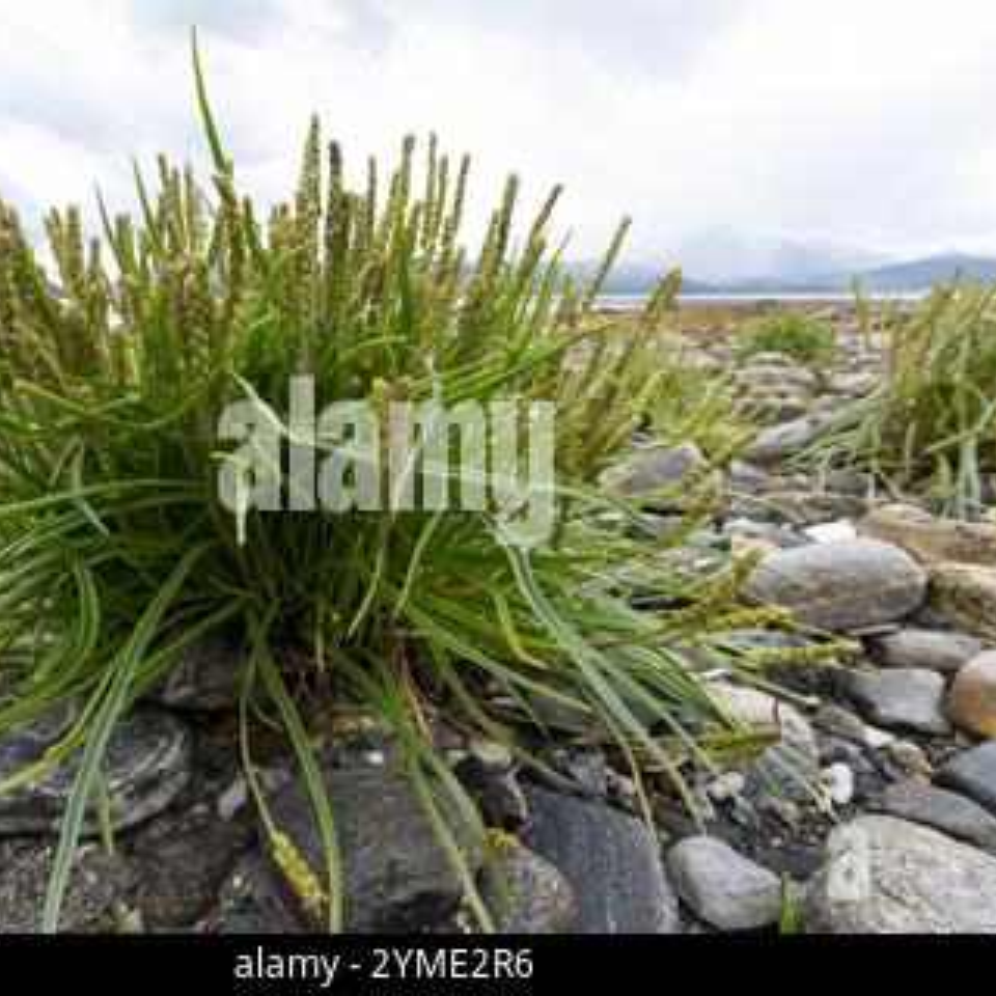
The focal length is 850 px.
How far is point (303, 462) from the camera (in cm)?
41.6
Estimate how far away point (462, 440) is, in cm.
42.8
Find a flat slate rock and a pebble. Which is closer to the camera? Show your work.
Flat slate rock: at (126, 773), depth ≈ 41.0 cm
Pebble: at (841, 583), depth ≈ 64.7 cm
Compare the depths: 41.0 < 64.7
Answer: flat slate rock
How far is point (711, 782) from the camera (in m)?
0.474
